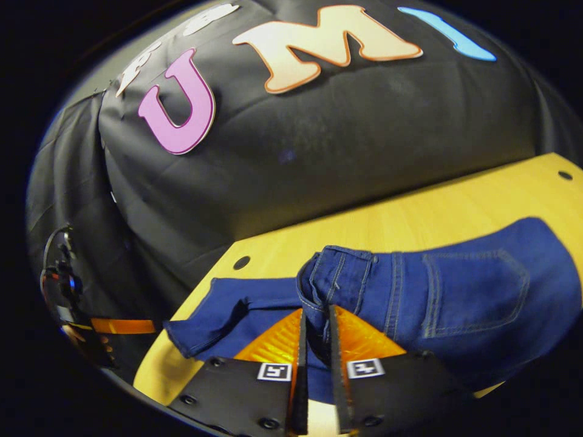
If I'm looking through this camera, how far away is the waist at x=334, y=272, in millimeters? The depth is 215 millimeters.
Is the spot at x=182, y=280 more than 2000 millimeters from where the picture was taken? No.
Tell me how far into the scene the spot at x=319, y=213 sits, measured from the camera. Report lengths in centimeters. Close to 47.8 centimeters.
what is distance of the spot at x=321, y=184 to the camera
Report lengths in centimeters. Roughly 42.7 centimeters from the viewpoint.
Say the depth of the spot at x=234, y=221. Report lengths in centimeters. It's 55.0 centimeters away.
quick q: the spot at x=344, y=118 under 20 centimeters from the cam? No.
